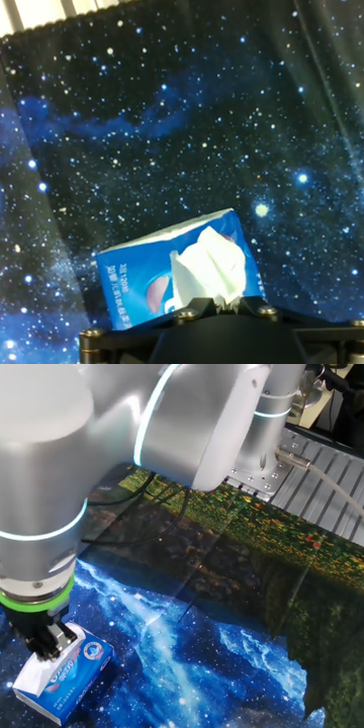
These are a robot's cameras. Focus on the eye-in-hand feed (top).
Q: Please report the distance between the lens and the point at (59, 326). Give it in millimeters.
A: I'd estimate 336mm.
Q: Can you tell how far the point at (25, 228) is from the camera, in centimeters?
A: It's about 34.1cm away.
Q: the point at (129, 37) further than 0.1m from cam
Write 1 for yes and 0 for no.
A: 1
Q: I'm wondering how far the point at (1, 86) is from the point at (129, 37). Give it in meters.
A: Approximately 0.098m.
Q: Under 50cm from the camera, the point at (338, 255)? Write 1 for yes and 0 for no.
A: 1
